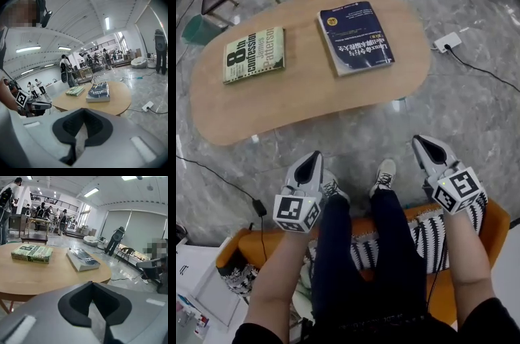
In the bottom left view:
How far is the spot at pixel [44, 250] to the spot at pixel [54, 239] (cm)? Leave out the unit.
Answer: 230.5
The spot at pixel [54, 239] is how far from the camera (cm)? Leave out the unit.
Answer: 238.1
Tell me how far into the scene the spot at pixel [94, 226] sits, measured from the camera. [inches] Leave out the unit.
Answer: 165.2
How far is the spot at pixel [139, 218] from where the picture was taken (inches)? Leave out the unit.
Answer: 67.3
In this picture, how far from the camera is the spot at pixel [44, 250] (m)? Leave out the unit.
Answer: 0.423
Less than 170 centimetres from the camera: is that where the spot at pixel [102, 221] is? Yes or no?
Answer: no
